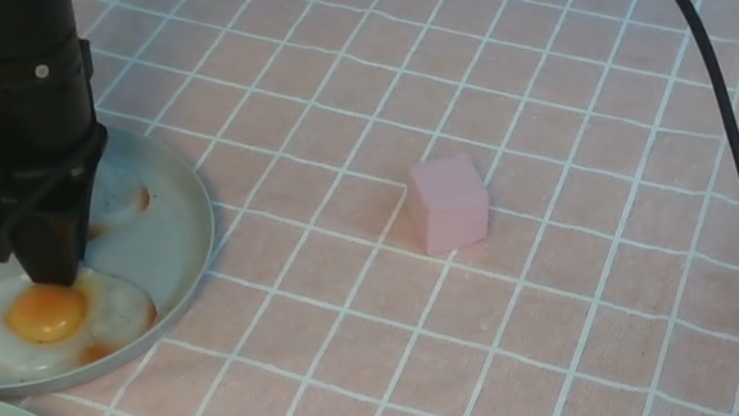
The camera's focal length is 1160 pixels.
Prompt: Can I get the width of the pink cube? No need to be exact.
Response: roughly 4cm

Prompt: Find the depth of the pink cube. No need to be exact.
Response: roughly 62cm

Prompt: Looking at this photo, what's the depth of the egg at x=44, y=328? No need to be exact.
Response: roughly 59cm

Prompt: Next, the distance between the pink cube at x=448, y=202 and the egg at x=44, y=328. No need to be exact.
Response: roughly 22cm

